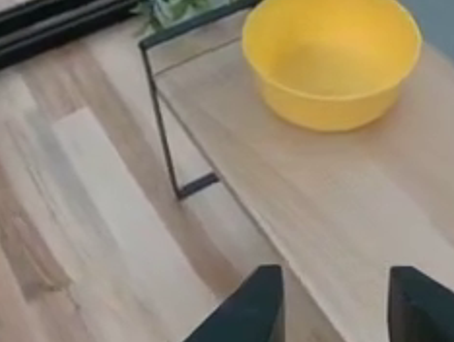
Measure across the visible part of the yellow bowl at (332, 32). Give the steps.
True span ~ 11.5 cm
Edges: (245, 56), (418, 56)
Apparent span = 418 - 245 = 173 px
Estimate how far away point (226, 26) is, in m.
0.503
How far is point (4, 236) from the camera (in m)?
0.562
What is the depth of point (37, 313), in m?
0.515
